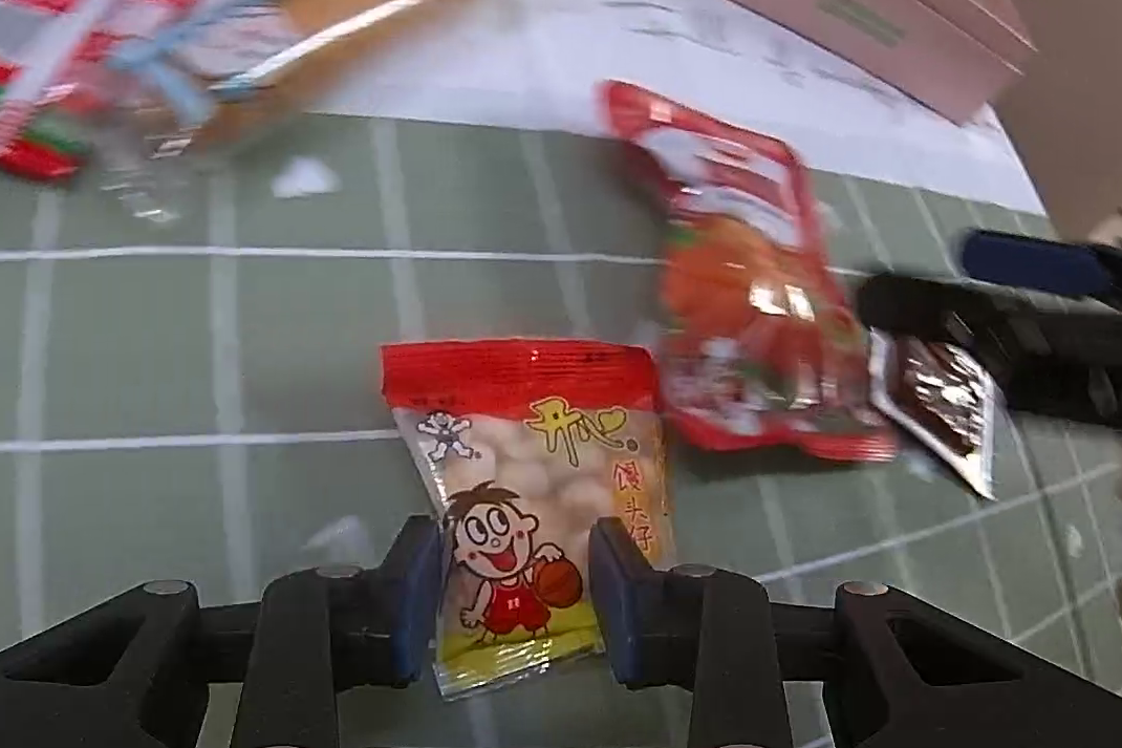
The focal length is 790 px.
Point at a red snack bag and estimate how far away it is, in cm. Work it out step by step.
Pixel: (535, 440)
Edges: (511, 340), (570, 655)
Size in pixels = sqrt((570 - 511)^2 + (655 - 340)^2) = 320 px
Physical size ≈ 7.2 cm
Depth = focal length * physical size / size in pixels = 790 * 7.2 / 320 = 17.8 cm
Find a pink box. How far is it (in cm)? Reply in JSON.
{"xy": [913, 8], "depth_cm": 31.5}
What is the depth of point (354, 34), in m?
0.198
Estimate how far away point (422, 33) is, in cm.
24.8
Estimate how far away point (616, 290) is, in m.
0.225
